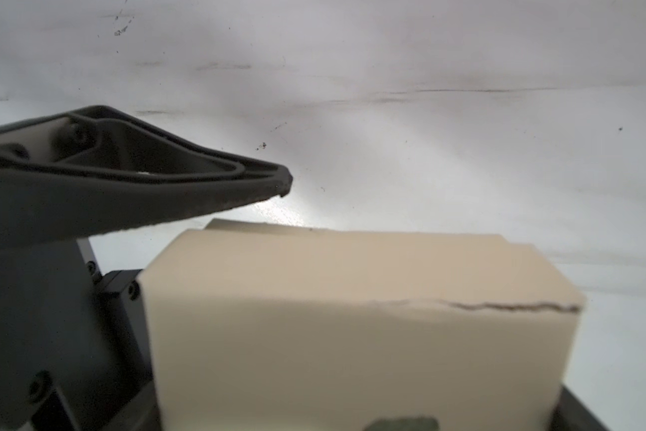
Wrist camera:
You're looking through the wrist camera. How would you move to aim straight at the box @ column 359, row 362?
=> right 0.003 m; up 0.028 m
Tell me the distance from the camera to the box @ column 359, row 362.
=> roughly 0.068 m
